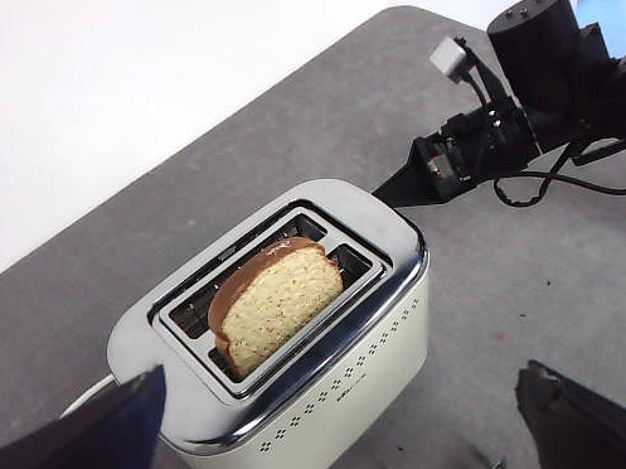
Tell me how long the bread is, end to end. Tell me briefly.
104 millimeters or so.
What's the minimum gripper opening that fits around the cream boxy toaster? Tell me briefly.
Looks like 247 millimeters.
